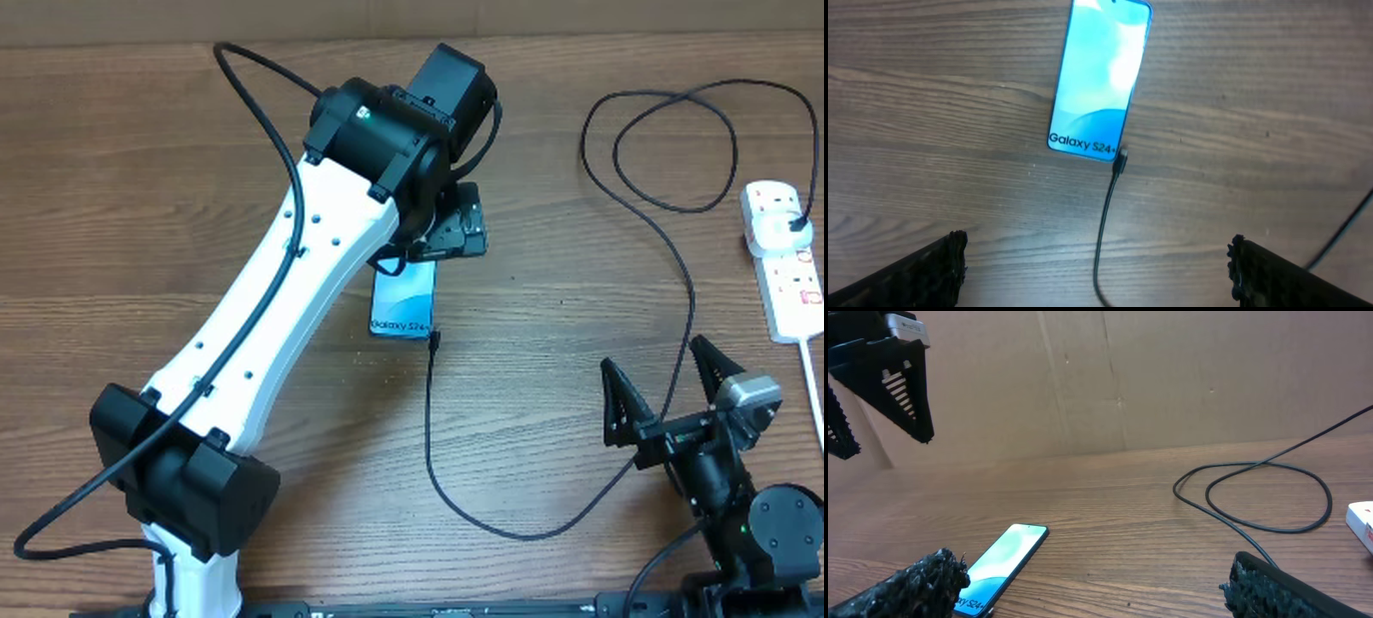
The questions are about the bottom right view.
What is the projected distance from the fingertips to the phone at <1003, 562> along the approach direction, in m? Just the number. 0.213
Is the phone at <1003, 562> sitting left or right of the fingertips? left
